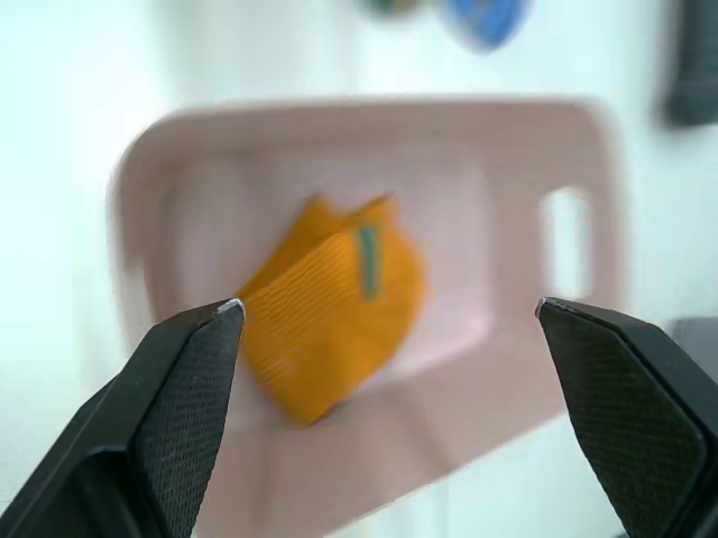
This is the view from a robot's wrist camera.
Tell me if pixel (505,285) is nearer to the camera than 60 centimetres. yes
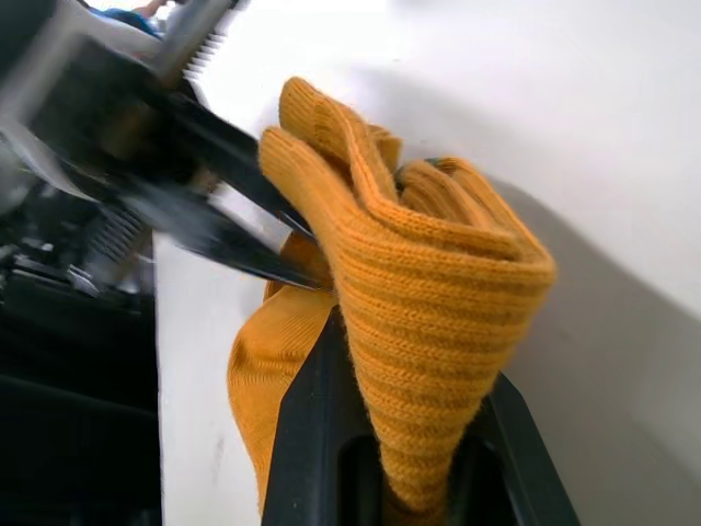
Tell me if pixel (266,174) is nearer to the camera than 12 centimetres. yes
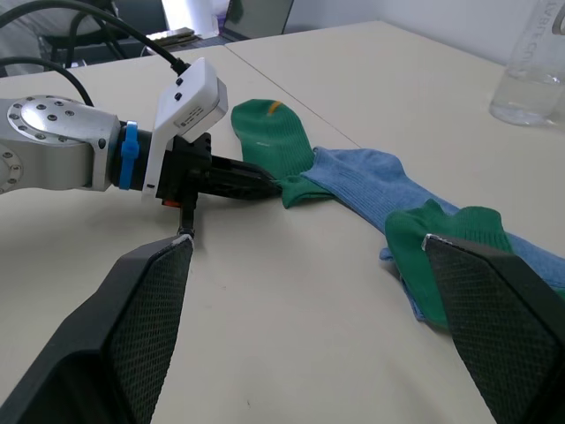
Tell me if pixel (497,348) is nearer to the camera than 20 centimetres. yes
